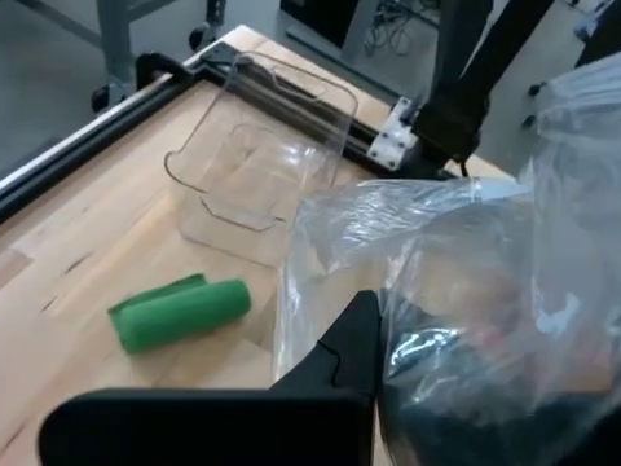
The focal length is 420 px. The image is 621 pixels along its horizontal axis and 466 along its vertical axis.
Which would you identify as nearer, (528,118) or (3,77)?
(3,77)

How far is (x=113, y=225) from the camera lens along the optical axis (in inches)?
19.03

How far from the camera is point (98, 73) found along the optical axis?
180.4 centimetres

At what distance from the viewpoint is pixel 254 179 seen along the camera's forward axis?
1.888 feet

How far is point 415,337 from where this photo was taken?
75mm

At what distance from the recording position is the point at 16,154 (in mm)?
1483

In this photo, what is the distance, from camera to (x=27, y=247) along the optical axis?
44.5cm

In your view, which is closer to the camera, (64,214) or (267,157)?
(64,214)

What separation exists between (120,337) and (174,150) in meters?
0.265

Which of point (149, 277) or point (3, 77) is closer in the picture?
point (149, 277)

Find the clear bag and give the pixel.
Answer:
(467, 322)

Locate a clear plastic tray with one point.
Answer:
[263,148]

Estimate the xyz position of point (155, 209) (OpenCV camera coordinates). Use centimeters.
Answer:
(-18.2, -2.8, 50.9)

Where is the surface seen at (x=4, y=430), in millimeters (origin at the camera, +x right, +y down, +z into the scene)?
(-247, 160, 353)

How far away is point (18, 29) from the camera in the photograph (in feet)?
6.023

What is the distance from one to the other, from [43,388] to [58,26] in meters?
2.043

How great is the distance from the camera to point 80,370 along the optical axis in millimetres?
390

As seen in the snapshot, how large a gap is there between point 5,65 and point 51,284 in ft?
5.659

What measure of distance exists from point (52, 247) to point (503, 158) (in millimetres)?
2178
